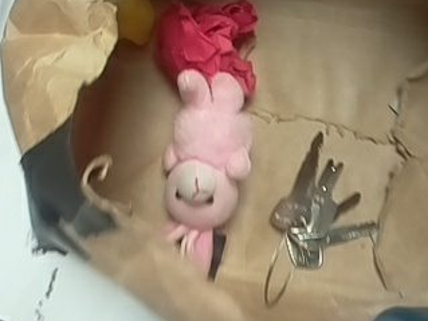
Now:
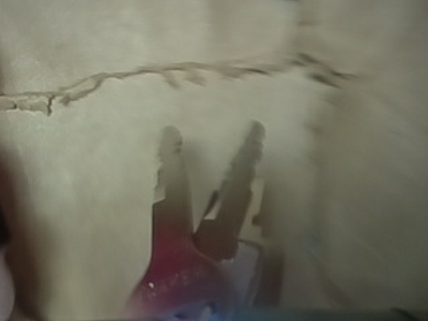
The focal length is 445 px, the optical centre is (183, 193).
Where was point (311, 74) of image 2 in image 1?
[397, 149]
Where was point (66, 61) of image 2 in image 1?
[283, 103]
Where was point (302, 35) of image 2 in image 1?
[397, 130]
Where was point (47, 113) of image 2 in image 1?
[268, 122]
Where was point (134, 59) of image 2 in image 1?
[316, 114]
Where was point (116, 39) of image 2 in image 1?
[310, 102]
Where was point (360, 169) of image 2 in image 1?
[407, 203]
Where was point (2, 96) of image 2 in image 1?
[248, 107]
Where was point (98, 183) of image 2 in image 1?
[279, 166]
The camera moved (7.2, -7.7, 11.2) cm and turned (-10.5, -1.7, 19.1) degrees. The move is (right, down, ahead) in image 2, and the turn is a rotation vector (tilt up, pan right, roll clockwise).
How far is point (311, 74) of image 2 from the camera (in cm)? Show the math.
Same point in image 1: (397, 149)
Lens distortion: small
Without the rotation = (397, 149) rotated by (10.5, 1.7, -19.1) degrees = (383, -11)
Shift in y = -11 − 74 = -85 px
Pixels from centre = -11 − 193 = -204 px
Depth = (focal length × move down − pixels from centre × move ahead) ÷ shift = (445 × (-7.7) − (-204) × 11.2) ÷ (-85) = (-3426.5 − (-2284.8)) ÷ (-85) = -1141.7 ÷ (-85) = 13.4 cm
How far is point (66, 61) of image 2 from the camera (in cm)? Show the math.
Same point in image 1: (283, 103)
Lens distortion: small
Without the rotation = (283, 103) rotated by (10.5, 1.7, -19.1) degrees = (252, -18)
Shift in x = 252 − 66 = 186 px
Pixels from centre = 252 − 183 = 69 px
Depth = (focal length × move right − pixels from centre × move ahead) ÷ shift = (445 × 7.2 − 69 × 11.2) ÷ 186 = (3204 − 772.8) ÷ 186 = 2431.2 ÷ 186 = 13.1 cm
